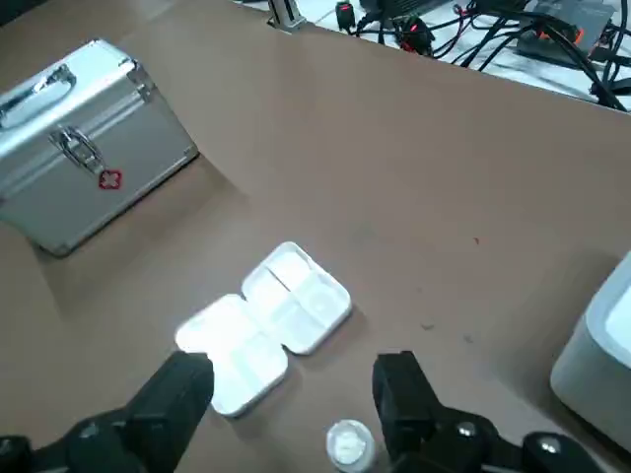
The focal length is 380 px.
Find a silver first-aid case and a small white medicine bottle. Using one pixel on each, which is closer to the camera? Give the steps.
Silver first-aid case: at (84, 148), depth ≈ 46.3 cm
Small white medicine bottle: at (347, 444), depth ≈ 25.8 cm
Comparison: 25.8 < 46.3
Closer: small white medicine bottle
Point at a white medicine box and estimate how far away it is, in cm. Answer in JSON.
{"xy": [264, 326], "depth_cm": 36.5}
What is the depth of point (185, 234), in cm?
49.0
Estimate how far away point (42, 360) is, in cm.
43.2
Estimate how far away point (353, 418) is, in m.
0.31
